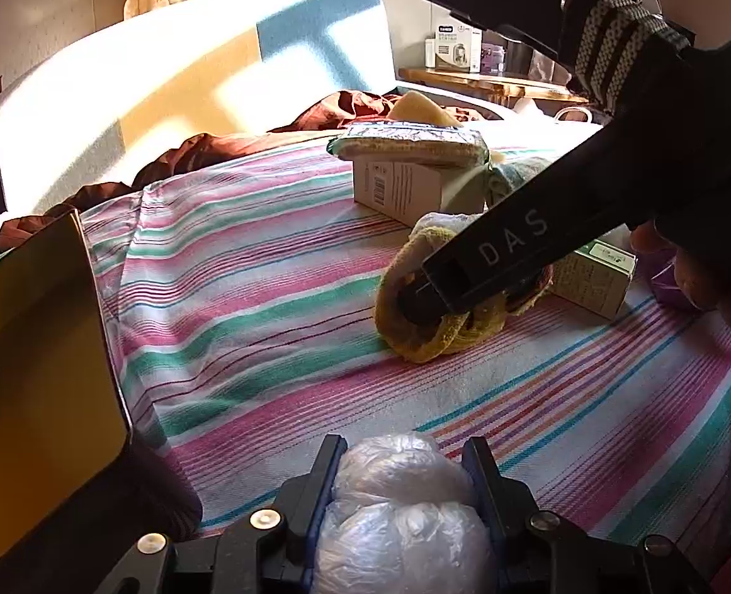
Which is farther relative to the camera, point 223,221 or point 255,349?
point 223,221

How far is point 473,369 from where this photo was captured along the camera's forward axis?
162 mm

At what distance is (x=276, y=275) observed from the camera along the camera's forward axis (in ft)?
0.753

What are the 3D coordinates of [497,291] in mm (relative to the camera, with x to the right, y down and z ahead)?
(33, -2, 93)

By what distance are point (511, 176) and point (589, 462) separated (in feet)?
0.625

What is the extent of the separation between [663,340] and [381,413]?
162 mm

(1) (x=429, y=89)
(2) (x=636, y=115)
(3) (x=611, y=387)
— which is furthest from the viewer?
(1) (x=429, y=89)

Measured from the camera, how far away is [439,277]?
102 millimetres

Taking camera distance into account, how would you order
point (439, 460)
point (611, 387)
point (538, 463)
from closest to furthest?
point (439, 460) → point (538, 463) → point (611, 387)

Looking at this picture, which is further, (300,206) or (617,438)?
(300,206)

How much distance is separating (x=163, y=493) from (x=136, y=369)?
101 mm

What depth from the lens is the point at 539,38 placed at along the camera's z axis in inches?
2.84

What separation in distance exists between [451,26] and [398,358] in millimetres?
1383

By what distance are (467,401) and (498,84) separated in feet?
3.381

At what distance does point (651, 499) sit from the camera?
10.1cm

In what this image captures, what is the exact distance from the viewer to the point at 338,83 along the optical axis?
0.937 meters

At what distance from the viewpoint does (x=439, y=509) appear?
0.077 metres

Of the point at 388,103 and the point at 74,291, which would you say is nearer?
the point at 74,291

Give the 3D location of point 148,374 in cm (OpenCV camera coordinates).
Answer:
(-11.3, 3.6, 17.4)

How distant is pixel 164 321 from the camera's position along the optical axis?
214mm

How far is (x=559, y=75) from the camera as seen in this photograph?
4.462 ft

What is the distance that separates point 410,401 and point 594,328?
4.35 inches

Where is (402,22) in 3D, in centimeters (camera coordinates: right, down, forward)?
(10.7, -104.2, 118.2)
